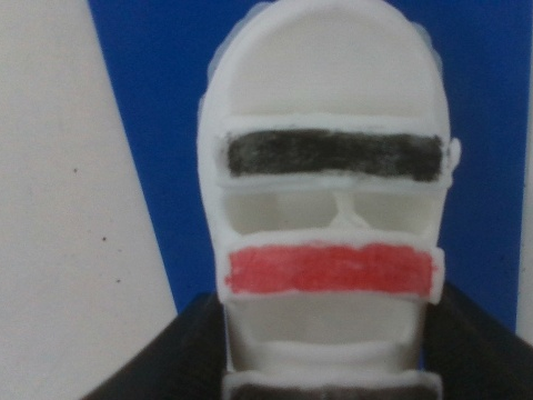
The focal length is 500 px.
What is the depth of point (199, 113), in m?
0.122
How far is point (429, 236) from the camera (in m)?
0.098
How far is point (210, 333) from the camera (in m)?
0.102
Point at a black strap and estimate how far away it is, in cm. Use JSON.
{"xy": [334, 153], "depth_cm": 9.1}
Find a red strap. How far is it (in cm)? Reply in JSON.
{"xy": [332, 270], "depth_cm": 8.9}
